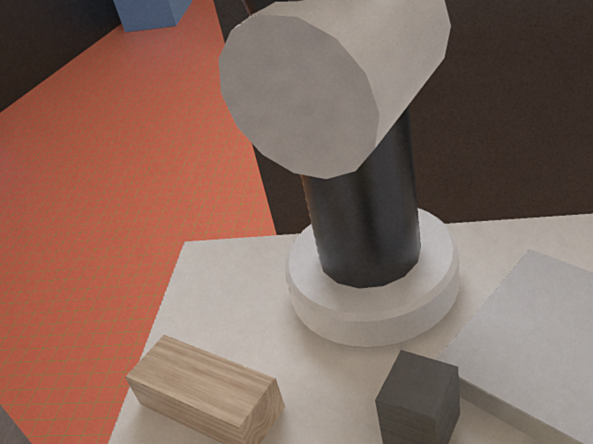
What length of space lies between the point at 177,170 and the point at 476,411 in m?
1.962

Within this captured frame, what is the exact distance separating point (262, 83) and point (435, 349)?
0.221 metres

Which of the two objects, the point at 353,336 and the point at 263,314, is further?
the point at 263,314

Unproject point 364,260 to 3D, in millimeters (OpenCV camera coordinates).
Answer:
(47, 26, 435)

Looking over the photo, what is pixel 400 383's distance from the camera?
1.198 ft

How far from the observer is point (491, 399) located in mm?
383

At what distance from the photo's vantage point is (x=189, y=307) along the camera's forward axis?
52.2 cm

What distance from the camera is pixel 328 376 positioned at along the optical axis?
0.441 meters

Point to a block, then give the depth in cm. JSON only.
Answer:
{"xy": [206, 392], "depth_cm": 41.0}

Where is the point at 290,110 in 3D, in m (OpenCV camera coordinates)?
(-0.003, -0.062, 0.354)

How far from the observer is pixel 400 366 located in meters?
0.374

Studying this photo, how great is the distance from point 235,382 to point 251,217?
156.6cm

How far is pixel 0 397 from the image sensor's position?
158.8cm

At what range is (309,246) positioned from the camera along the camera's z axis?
0.498 m

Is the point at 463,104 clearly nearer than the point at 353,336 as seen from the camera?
No

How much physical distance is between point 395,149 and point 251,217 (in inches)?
62.67

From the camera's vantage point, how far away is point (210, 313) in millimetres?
512
